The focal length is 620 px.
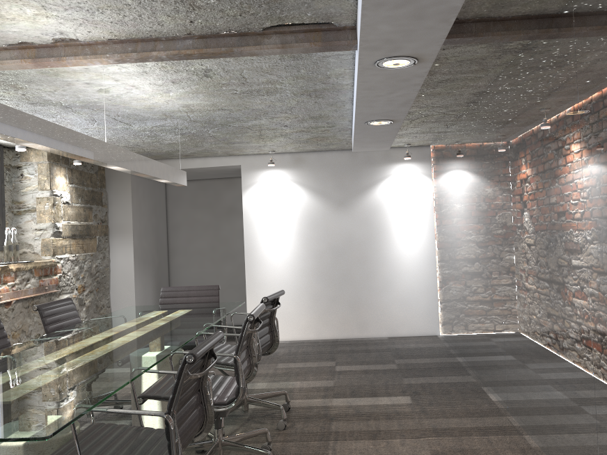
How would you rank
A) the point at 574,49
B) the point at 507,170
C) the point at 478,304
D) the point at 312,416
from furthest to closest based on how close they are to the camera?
the point at 478,304, the point at 312,416, the point at 507,170, the point at 574,49

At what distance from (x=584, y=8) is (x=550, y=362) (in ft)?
5.54

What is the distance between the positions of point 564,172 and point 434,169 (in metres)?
4.02

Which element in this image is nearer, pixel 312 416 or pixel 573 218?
pixel 573 218

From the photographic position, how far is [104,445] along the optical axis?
7.68 feet

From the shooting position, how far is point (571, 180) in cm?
265

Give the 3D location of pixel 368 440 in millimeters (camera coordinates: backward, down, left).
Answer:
(-3591, 1234, -377)

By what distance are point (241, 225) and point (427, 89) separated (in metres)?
4.77

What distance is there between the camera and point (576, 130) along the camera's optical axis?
2.57m

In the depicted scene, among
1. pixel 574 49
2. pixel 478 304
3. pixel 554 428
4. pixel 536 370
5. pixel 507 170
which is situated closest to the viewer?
pixel 574 49

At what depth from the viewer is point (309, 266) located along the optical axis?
23.1 feet

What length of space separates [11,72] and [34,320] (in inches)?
110

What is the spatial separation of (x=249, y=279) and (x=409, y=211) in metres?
1.98

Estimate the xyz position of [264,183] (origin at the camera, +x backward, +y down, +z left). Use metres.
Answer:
(-7.10, -0.51, 0.45)

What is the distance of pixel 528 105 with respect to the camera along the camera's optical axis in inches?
126

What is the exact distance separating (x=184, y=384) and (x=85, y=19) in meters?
1.55

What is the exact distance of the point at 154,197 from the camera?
8.08 metres

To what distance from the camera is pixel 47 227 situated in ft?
19.3

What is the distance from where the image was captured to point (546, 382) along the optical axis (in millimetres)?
3160

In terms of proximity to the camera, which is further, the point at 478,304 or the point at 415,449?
the point at 478,304

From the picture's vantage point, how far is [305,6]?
2525 mm

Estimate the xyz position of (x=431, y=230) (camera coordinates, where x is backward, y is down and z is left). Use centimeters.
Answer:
(-696, 4, -145)

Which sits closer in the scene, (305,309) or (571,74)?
(571,74)
